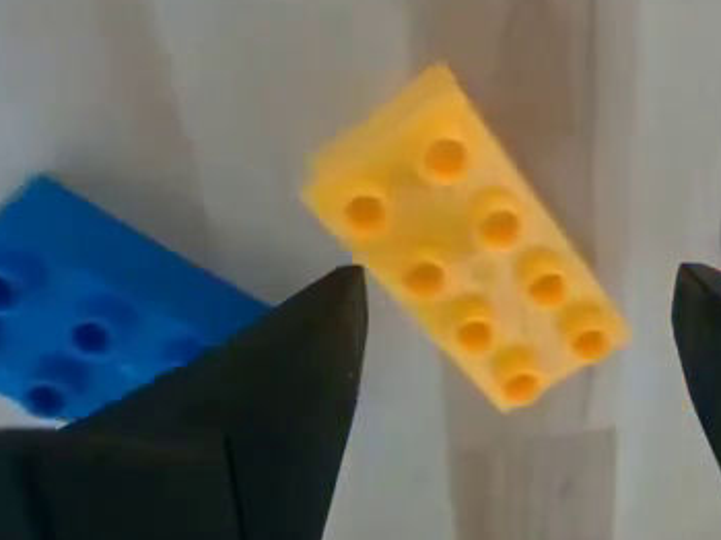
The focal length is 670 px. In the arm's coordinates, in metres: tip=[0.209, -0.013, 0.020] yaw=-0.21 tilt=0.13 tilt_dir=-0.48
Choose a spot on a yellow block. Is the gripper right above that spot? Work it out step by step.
Yellow block: pixel (466, 238)
Spot straight below the gripper: (510, 264)
Offset right in the picture ~ -0.008 m
Offset up in the picture ~ 0.005 m
Picture right, in the arm's axes = (cos(yaw), sin(yaw)) = (cos(-0.21), sin(-0.21)) = (0.978, -0.208)
Picture up, in the arm's axes = (-sin(yaw), cos(yaw)) = (0.208, 0.978)
Move = offset right * picture right + offset up * picture up = -0.008 * (0.978, -0.208) + 0.005 * (0.208, 0.978) = (-0.007, 0.007) m
Goal = tip + move = (0.209, -0.013) + (-0.007, 0.007) = (0.202, -0.006) m
Length of the move = sqrt((-0.007)**2 + 0.007**2) = 0.010 m
Lined up (within 0.02 m)? 0.010 < 0.02, so yes
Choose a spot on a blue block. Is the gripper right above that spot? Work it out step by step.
Blue block: pixel (62, 301)
Spot straight below the gripper: (510, 264)
Offset right in the picture ~ -0.079 m
Offset up in the picture ~ -0.006 m
Picture right, in the arm's axes = (cos(yaw), sin(yaw)) = (cos(-0.21), sin(-0.21)) = (0.978, -0.208)
Picture up, in the arm's axes = (-sin(yaw), cos(yaw)) = (0.208, 0.978)
Move = offset right * picture right + offset up * picture up = -0.079 * (0.978, -0.208) + (-0.006) * (0.208, 0.978) = (-0.079, 0.011) m
Goal = tip + move = (0.209, -0.013) + (-0.079, 0.011) = (0.130, -0.002) m
Length of the move = sqrt((-0.079)**2 + 0.011**2) = 0.080 m
Lined up (within 0.02 m)? 0.080 >= 0.02, so no
